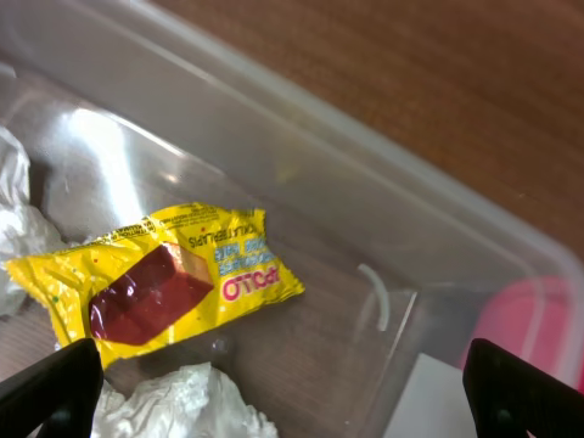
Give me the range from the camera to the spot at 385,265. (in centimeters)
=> 22.4 cm
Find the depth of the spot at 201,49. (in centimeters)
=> 13.0 cm
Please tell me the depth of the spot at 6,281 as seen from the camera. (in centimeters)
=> 16.1 cm
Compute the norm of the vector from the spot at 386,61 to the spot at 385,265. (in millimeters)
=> 129 mm
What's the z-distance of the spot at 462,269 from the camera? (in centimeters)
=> 17.5 cm
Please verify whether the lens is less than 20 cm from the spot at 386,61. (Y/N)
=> N
